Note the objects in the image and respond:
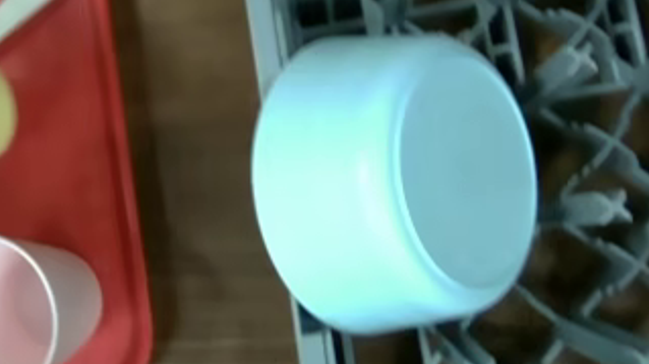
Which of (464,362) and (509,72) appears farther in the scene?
(509,72)

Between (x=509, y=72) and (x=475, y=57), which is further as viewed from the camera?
(x=509, y=72)

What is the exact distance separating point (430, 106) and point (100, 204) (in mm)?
199

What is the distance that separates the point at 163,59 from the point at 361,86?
6.55 inches

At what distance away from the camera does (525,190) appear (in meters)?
0.27

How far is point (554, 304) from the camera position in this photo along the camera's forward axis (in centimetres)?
33.3

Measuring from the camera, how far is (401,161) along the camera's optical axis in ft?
0.69

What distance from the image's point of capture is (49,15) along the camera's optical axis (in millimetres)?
352

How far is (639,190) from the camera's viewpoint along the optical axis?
328mm

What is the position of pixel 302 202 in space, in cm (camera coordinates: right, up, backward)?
(-0.8, -0.7, -22.2)

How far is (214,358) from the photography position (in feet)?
1.12

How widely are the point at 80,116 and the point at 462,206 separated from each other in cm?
21.8

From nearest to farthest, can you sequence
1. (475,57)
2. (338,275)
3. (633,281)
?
(338,275)
(475,57)
(633,281)

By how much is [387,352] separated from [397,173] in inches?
5.87

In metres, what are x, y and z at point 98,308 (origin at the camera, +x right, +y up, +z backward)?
(-0.116, -0.065, -0.328)

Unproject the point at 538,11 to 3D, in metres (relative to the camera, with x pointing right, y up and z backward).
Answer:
(0.098, 0.081, -0.331)

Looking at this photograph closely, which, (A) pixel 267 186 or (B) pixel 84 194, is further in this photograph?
(B) pixel 84 194

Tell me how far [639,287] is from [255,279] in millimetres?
177

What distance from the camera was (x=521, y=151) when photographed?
0.870ft

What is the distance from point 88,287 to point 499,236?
0.634ft

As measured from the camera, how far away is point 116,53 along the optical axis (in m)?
0.34

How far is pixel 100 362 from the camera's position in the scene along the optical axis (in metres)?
0.34

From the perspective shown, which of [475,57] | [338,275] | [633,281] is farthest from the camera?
[633,281]
